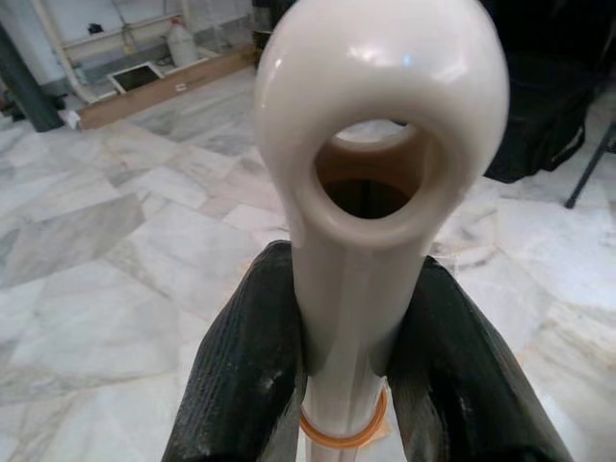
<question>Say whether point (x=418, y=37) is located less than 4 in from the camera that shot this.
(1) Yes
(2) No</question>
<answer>(1)</answer>
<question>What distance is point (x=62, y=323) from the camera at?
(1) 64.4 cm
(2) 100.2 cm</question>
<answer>(2)</answer>
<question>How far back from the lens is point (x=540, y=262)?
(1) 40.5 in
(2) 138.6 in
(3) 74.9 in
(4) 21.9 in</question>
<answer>(1)</answer>
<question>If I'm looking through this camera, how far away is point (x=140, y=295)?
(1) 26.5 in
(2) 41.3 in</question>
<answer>(2)</answer>
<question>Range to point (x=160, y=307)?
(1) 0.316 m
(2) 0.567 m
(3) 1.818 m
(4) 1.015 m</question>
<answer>(4)</answer>
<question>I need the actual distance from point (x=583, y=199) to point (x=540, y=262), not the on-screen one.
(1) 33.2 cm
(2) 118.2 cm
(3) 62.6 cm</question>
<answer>(1)</answer>
